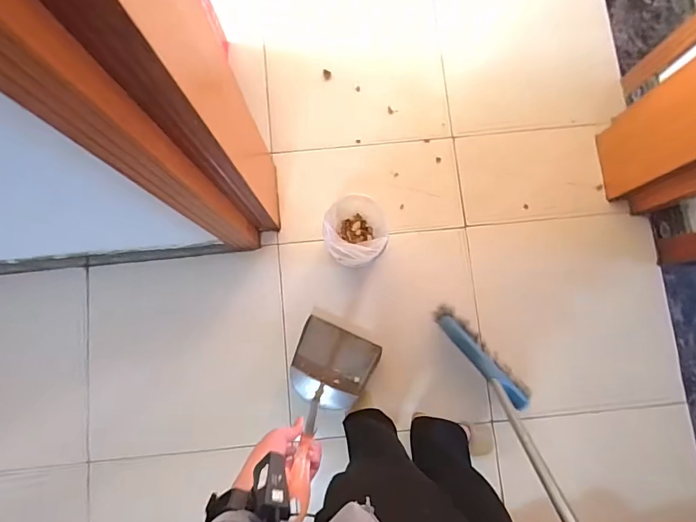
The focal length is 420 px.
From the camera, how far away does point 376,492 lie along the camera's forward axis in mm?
477

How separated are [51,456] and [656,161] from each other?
2.148 metres

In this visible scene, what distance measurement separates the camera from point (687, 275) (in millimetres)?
1437

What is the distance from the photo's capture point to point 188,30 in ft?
2.111

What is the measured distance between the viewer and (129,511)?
4.316 ft

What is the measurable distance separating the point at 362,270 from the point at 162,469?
3.043 ft

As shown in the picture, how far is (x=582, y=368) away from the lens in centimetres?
152.8

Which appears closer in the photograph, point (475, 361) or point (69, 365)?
point (475, 361)

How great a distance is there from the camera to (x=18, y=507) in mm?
1354

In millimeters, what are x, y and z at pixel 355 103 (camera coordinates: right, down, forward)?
(27, -556, 1470)

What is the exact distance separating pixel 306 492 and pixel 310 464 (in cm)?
3.4

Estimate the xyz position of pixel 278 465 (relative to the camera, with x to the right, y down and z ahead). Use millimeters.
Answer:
(-75, 221, 451)

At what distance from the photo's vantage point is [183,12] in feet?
2.041

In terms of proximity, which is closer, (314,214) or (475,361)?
(475,361)

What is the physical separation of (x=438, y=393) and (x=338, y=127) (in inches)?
37.83

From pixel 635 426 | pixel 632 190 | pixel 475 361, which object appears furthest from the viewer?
pixel 635 426

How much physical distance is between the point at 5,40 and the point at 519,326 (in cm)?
165.3

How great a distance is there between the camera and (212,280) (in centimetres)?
145.6

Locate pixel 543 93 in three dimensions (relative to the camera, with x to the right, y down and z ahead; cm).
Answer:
(77.0, -66.0, 164.6)

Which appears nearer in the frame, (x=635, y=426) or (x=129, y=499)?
(x=129, y=499)

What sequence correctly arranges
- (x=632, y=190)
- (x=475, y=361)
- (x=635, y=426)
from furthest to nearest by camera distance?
(x=635, y=426) → (x=632, y=190) → (x=475, y=361)

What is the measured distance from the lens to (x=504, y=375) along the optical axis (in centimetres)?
114.5

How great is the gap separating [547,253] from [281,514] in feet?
4.792
